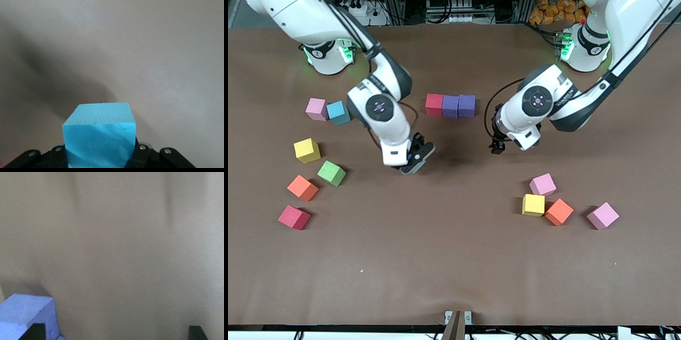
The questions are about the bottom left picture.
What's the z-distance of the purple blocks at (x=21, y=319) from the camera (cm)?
roughly 29.4 centimetres
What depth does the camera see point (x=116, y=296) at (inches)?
roughly 11.7 inches
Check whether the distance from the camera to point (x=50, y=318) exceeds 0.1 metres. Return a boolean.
true
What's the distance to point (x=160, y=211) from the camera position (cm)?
roughly 24.0 centimetres
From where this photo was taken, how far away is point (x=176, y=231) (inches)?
roughly 9.6 inches
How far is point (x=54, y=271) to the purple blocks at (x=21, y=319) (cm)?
roughly 6.6 centimetres
